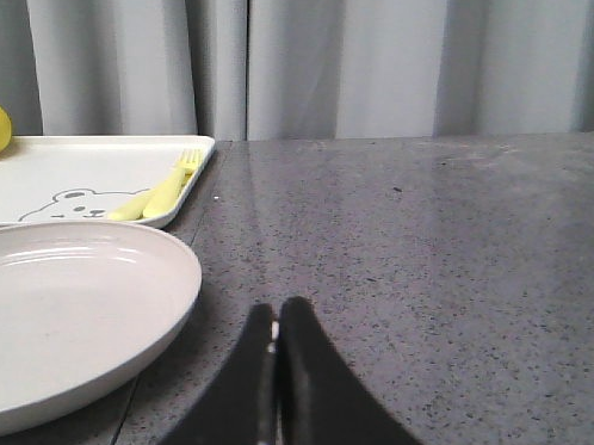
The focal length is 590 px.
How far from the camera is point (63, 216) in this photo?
18.84 inches

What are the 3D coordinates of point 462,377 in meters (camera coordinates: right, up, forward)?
(0.077, -0.072, 0.284)

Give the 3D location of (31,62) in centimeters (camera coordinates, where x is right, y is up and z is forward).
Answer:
(-33.5, 20.2, 72.4)

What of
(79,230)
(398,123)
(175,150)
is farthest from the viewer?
(398,123)

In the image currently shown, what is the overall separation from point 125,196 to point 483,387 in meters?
0.354

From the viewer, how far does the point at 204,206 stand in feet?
1.643

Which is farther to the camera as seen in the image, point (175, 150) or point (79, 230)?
point (175, 150)

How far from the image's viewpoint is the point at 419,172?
0.581m

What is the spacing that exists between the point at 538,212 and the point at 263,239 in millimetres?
220

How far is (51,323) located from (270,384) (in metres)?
0.282

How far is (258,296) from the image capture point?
0.358 m

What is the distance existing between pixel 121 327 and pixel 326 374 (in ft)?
0.855

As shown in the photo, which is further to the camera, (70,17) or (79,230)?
(70,17)

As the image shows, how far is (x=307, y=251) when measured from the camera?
415mm

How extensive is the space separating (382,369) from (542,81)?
53.2 centimetres

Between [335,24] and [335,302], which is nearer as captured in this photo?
[335,302]

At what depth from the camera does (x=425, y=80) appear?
27.06 inches

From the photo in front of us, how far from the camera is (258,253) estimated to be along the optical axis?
0.412 metres

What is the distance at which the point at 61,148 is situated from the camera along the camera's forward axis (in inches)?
26.44

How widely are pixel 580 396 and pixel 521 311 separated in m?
0.071

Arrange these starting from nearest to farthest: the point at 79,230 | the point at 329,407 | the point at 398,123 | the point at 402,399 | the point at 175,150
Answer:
the point at 329,407 → the point at 402,399 → the point at 79,230 → the point at 175,150 → the point at 398,123

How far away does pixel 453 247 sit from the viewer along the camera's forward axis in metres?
0.418

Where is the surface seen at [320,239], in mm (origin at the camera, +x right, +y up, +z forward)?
(17, -12, 434)
